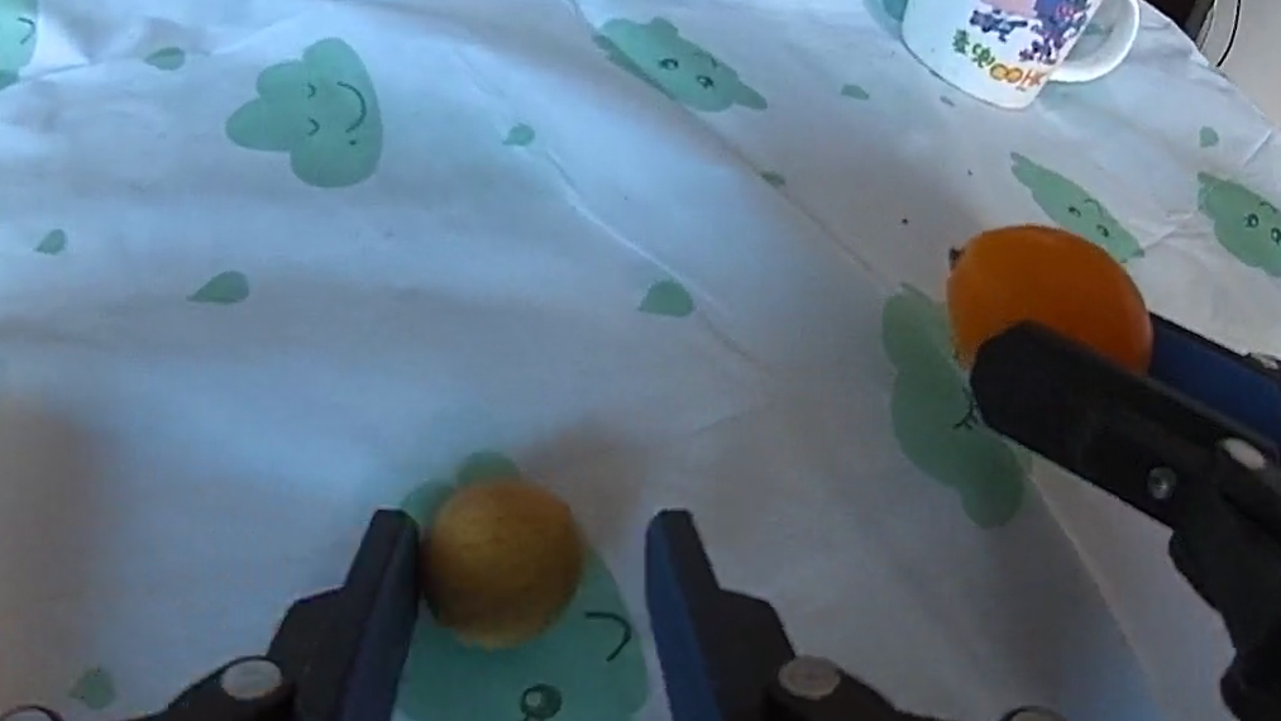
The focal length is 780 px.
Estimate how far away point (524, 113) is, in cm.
21.1
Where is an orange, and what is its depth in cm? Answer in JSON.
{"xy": [1047, 276], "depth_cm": 10.8}
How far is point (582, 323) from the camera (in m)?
0.17
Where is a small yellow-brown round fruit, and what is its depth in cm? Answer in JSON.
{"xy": [500, 572], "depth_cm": 10.9}
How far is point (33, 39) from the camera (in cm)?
21.0
